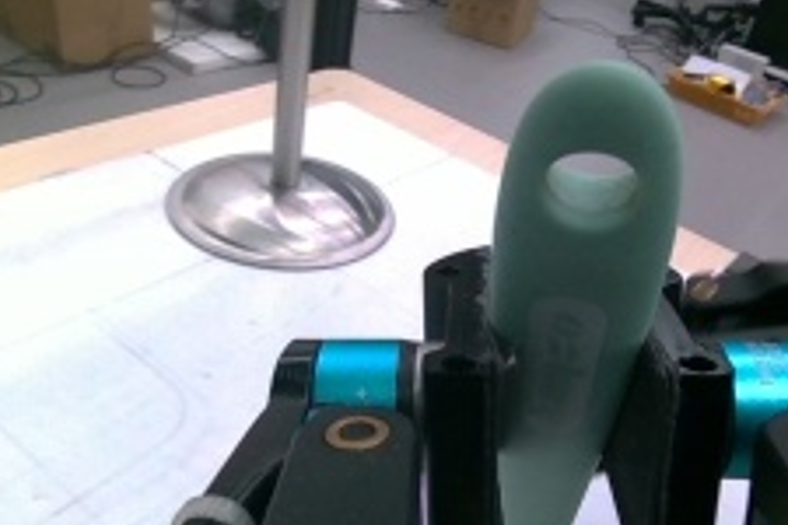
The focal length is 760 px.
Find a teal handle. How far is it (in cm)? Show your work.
Position in the image: (583, 222)
Edges: (491, 307), (642, 337)
Size in pixels = sqrt((642 - 491)^2 + (337 - 307)^2) = 154 px
Real size: about 1.8 cm
Distance from the camera = focal length * real size / size in pixels = 760 * 1.8 / 154 = 8.9 cm
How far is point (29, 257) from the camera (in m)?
0.42
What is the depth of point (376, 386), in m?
0.08
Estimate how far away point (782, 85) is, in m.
3.12
